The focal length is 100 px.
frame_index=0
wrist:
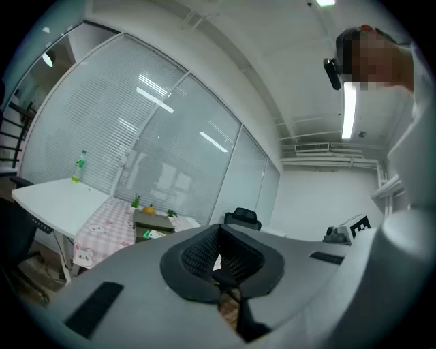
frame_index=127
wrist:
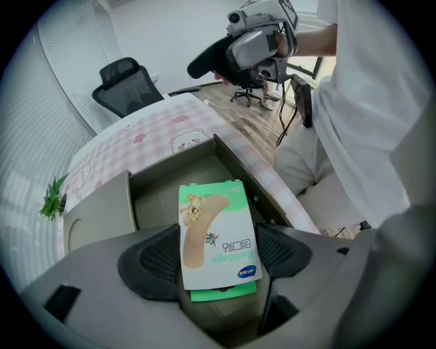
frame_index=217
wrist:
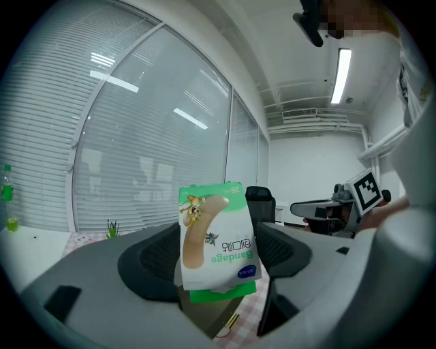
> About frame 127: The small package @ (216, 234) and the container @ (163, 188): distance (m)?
About 0.10 meters
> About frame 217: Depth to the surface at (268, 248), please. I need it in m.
About 0.06 meters
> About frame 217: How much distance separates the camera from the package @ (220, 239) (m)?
About 0.08 meters
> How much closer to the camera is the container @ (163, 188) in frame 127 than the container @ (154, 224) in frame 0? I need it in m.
0.35 meters
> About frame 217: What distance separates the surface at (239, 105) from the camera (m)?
About 1.38 meters
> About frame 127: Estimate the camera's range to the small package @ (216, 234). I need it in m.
About 0.08 meters
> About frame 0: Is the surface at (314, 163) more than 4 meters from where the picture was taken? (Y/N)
N
